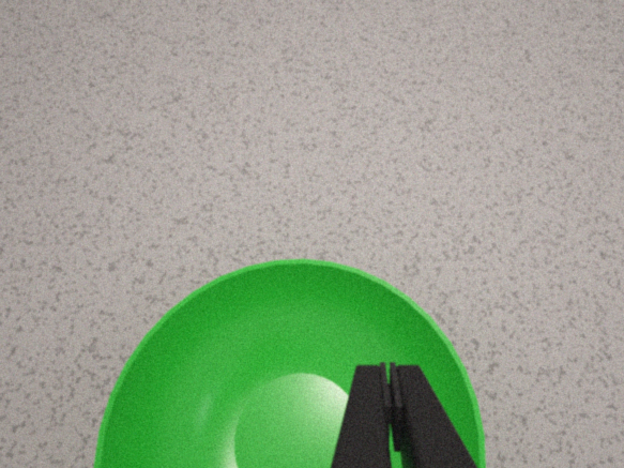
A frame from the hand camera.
### Moving forward 70 centimeters along where it's aimed, does the hand stay short of the spot at column 200, row 27? Return a boolean.
False

### Self-check: in my camera frame, up or down to aim at the bowl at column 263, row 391?
Down.

### does the spot at column 580, row 111 fall within 19 centimeters of gripper tips
Return a boolean.
False

### left or right for the bowl
Left.

### I'm aiming for the spot at column 200, row 27: left or right from here?
Left.

### My hand camera: how far up or down to the spot at column 200, row 27 from my aim?
Up 12.9 centimeters.

